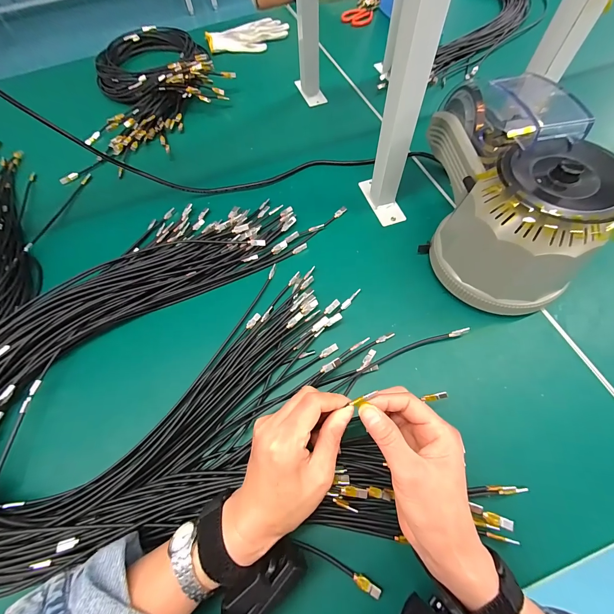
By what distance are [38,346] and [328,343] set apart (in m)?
0.364

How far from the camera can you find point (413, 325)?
36.5cm

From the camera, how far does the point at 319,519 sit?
0.283 meters

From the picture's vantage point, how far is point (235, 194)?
0.488 meters

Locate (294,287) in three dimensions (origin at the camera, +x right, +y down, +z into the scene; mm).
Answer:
(-17, -26, 399)

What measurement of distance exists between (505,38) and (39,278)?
1.042m

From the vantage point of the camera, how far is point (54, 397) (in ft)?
1.181

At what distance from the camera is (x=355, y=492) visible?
271 mm

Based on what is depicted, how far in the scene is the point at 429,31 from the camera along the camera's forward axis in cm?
27.0

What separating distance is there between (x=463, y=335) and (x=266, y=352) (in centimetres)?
23.8

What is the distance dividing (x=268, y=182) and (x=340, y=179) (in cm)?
12.0

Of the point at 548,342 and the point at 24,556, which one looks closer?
the point at 24,556

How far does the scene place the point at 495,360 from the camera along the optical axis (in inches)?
13.35

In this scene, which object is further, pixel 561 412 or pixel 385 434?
pixel 561 412

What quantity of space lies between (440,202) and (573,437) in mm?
339

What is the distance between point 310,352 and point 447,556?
216mm

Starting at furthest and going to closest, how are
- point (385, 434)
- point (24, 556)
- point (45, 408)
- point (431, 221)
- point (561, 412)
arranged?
point (431, 221), point (45, 408), point (561, 412), point (24, 556), point (385, 434)

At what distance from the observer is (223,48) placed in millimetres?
713

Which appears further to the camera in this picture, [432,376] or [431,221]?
[431,221]

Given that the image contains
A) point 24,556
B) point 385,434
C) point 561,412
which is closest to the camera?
point 385,434

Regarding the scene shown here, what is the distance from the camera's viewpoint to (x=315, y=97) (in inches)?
23.43

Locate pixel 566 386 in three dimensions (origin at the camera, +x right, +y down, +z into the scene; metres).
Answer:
(0.286, 0.087, 0.323)

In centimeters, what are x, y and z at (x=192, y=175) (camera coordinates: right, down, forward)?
(-21.3, -24.6, 54.7)
